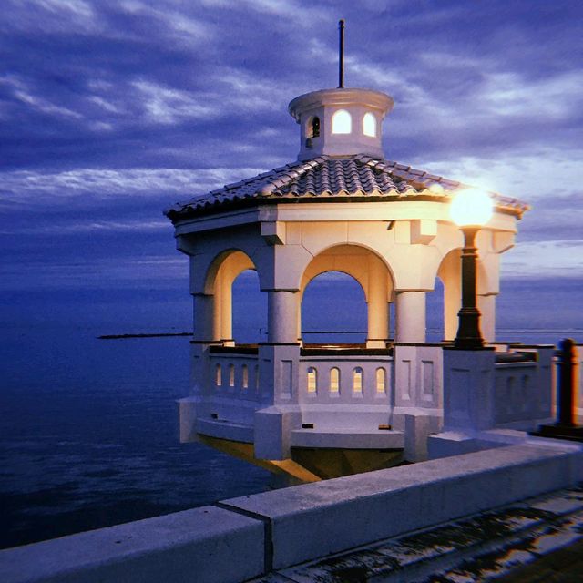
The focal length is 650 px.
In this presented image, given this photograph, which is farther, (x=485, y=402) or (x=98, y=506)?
(x=98, y=506)

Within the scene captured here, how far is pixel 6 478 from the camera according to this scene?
35.8 meters

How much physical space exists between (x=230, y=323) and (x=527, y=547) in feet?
31.0

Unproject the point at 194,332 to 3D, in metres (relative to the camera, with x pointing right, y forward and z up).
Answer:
(-1.91, 12.88, -0.82)

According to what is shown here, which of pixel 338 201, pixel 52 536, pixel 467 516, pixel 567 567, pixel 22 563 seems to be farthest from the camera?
pixel 52 536

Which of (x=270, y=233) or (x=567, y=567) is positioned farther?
(x=270, y=233)

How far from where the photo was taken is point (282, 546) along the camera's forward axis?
4000 millimetres

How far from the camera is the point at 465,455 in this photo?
241 inches

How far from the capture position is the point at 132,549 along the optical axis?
3371 mm

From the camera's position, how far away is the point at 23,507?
30.7 metres

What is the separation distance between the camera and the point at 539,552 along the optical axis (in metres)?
4.63

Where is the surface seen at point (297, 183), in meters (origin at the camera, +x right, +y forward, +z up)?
(0.10, 11.52, 1.91)

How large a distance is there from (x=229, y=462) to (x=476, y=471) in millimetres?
39319

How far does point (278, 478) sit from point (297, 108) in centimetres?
793

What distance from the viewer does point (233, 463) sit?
43438 millimetres

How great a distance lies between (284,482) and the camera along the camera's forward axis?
12.9 meters

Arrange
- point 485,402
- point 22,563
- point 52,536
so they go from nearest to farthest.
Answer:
point 22,563
point 485,402
point 52,536

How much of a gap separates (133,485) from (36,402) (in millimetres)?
34833

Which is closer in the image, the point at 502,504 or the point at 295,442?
the point at 502,504

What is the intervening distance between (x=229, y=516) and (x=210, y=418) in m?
8.38

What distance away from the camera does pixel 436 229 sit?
1084cm

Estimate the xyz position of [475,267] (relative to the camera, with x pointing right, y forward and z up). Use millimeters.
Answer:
(2227, 7914, 293)

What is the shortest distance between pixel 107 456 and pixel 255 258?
34311mm
